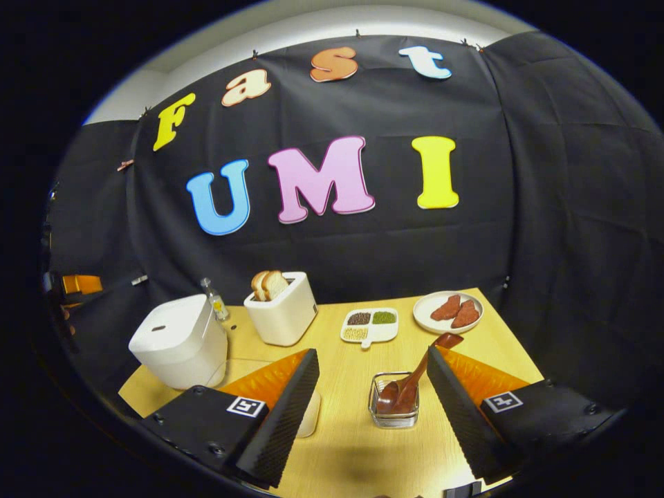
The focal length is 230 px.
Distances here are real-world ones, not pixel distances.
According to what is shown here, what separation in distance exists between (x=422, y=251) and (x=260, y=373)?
784 mm

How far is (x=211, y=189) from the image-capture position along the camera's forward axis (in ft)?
2.619

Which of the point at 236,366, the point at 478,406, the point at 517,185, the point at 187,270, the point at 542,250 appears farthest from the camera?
the point at 187,270

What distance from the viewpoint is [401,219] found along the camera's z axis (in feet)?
2.507

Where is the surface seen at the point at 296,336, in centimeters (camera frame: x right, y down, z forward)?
(-10.9, 27.7, 58.3)

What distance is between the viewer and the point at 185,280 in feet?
3.000

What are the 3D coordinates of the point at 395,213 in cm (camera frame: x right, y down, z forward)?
(22.5, -14.6, 76.1)

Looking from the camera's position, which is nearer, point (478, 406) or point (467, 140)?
point (478, 406)

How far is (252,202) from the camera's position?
0.806m

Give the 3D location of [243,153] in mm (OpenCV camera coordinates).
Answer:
(-364, -421, 753)

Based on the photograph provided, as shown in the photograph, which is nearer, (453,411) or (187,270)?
(453,411)

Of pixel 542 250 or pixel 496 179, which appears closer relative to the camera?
pixel 542 250

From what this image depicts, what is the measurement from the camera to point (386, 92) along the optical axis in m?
0.634

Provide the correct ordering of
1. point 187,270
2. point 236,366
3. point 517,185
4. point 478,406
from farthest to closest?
point 187,270 > point 517,185 > point 236,366 > point 478,406

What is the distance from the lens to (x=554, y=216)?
472 mm

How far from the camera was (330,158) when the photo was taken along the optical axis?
2.408 feet

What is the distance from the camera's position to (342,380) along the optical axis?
415mm

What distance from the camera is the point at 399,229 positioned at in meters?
0.775

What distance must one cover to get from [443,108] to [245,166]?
0.808 meters

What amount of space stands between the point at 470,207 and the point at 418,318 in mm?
523

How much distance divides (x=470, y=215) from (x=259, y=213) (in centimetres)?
80.9

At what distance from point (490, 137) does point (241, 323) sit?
1.276 metres

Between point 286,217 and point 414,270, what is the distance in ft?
1.756
